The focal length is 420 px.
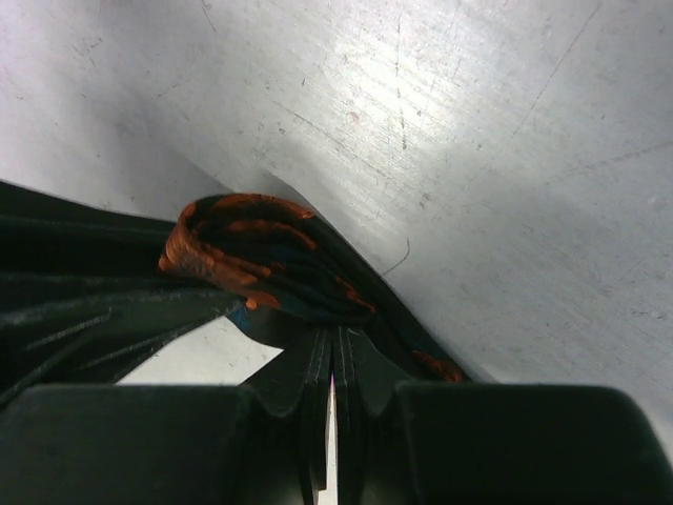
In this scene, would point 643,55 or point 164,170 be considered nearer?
point 643,55

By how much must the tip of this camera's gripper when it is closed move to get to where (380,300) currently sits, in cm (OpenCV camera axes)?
(1.8, -0.2, -0.8)

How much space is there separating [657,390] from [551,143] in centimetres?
7.7

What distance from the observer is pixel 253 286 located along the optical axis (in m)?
0.122

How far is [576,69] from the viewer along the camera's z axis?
0.086m

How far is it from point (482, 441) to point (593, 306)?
10.1 centimetres

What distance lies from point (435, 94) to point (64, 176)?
0.627 ft

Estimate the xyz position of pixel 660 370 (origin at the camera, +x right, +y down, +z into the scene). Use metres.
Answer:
(0.088, 0.032, 0.111)

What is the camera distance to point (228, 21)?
0.391 ft

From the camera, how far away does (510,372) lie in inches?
5.32

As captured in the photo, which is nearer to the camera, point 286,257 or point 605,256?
point 605,256

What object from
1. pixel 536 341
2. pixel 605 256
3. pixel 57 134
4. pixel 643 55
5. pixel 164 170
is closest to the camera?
pixel 643 55

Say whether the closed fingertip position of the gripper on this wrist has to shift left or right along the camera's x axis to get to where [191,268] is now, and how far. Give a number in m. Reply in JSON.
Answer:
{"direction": "left", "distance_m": 0.039}

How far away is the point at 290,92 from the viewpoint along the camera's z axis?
4.77 inches

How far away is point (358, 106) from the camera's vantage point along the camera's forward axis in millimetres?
114

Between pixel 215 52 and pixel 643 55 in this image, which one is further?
pixel 215 52

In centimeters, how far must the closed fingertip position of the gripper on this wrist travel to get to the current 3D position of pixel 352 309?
1.5

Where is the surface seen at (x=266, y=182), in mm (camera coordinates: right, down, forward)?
(-24, -24, 144)

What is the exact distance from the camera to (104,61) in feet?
0.497

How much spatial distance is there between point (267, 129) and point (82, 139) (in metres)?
0.105

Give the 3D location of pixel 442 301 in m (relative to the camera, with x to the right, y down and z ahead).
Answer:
(0.035, 0.016, 0.134)

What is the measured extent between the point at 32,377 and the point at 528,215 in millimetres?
146

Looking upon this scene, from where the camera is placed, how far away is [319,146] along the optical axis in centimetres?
12.6

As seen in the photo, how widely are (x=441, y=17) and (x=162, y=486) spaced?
10.2 cm

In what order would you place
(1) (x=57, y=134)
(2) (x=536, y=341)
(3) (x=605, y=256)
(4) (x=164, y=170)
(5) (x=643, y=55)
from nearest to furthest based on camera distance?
(5) (x=643, y=55)
(3) (x=605, y=256)
(2) (x=536, y=341)
(4) (x=164, y=170)
(1) (x=57, y=134)

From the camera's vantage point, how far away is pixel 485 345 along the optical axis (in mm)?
135

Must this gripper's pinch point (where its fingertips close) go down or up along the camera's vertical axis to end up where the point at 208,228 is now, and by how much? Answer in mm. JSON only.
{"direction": "up", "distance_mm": 26}
